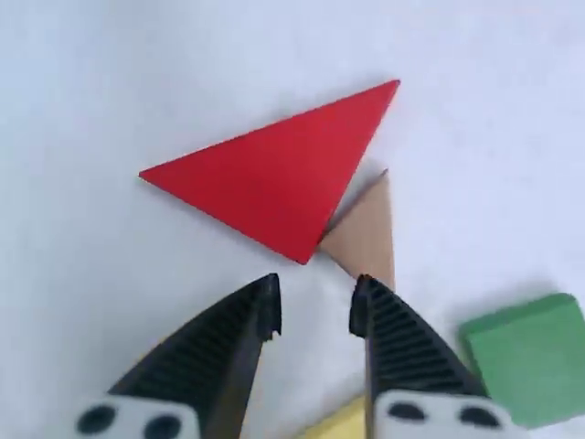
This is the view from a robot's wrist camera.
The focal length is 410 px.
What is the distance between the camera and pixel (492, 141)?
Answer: 0.138 metres
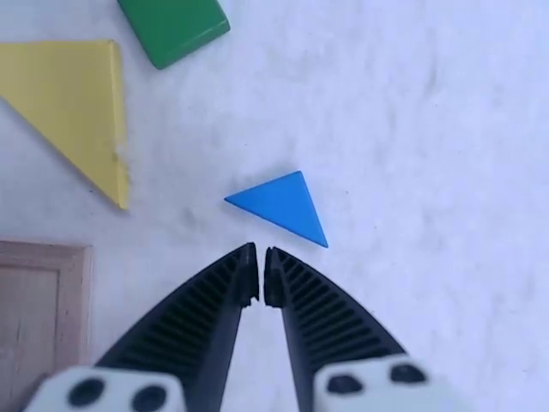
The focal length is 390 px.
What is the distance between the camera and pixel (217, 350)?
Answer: 0.095 metres
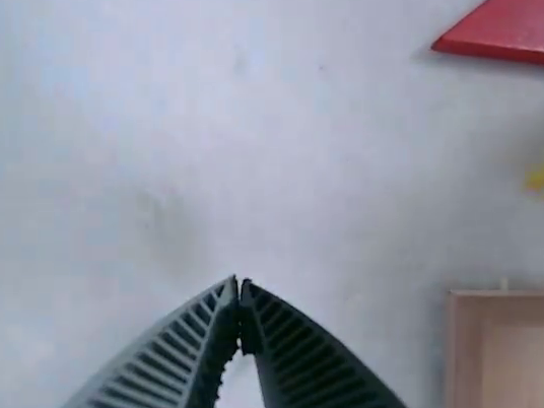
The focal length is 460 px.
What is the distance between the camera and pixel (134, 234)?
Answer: 0.154 metres
